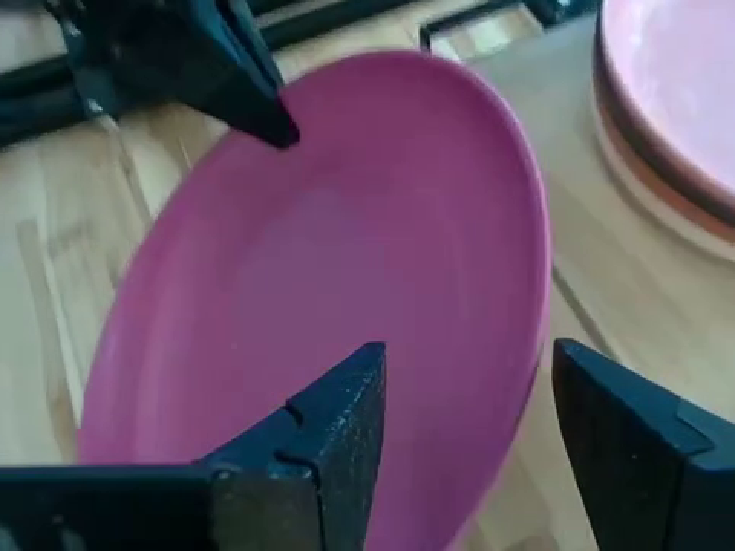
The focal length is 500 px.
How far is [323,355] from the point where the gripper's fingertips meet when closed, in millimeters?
77

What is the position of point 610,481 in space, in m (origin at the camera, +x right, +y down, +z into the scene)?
(0.039, 0.033, 0.076)

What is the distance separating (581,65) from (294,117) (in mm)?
168

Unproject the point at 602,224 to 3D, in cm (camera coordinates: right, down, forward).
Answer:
(11.2, -2.4, 22.5)

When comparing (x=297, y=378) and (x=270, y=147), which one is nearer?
(x=297, y=378)

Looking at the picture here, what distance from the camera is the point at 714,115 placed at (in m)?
0.21

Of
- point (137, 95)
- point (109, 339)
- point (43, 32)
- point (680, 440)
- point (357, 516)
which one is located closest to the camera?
point (680, 440)

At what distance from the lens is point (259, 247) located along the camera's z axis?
0.21m

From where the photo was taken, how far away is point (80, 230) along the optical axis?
1.439ft

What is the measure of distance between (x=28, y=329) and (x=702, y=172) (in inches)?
17.84

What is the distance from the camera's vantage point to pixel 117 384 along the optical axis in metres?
0.21

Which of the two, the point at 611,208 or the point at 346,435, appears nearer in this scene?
the point at 346,435

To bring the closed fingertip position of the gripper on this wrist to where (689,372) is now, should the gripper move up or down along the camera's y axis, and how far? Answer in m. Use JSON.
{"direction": "down", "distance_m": 0.022}

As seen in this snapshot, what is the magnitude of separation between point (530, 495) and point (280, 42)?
1.509 ft

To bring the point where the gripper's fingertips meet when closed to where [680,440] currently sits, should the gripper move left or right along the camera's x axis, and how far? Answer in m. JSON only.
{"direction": "right", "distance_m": 0.017}

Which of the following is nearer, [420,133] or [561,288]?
[420,133]

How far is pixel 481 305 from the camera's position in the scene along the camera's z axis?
0.13 meters

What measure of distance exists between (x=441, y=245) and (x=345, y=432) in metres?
0.09

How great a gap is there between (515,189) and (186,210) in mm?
156

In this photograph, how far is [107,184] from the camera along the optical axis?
0.46m

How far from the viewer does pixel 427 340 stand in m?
0.14

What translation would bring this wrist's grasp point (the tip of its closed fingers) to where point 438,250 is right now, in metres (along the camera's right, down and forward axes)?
(-0.001, -0.027, 0.045)

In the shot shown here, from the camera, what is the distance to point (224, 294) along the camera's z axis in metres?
0.22

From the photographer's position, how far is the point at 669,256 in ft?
0.70

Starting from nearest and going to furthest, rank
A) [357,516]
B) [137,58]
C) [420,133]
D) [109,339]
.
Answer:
[357,516] → [420,133] → [137,58] → [109,339]

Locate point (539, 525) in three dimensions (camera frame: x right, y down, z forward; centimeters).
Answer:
(10.9, 15.9, 30.3)
